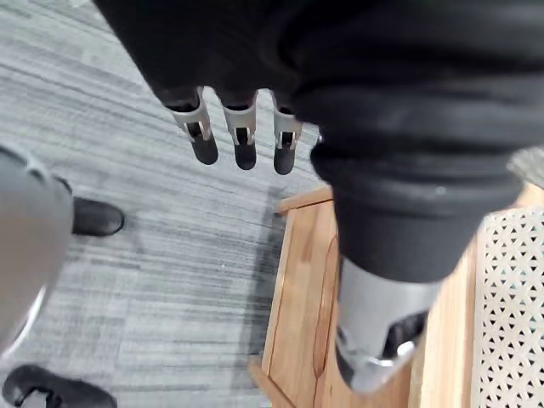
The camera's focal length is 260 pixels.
Query: What distance separates pixel (x=184, y=391) from the camera? Use centimetres.
Result: 54.4 centimeters or so.
Query: pixel (x=234, y=235) further than 130 centimeters from cam
Result: no
Query: Give the 3D distance separating pixel (x=184, y=391) and pixel (x=392, y=388). Use centimetres.
Result: approx 46.5 centimeters
Query: Give the depth of pixel (x=150, y=363) relative to the camera. Use centimetres.
Result: Its depth is about 52.3 centimeters.
Query: the depth at pixel (x=45, y=132)? Use centimetres.
Result: Somewhere near 48.9 centimeters.
Query: Which one is less deep in the scene, pixel (x=174, y=193) or pixel (x=392, y=388)?
Result: Pixel (x=392, y=388) is the nearer one.
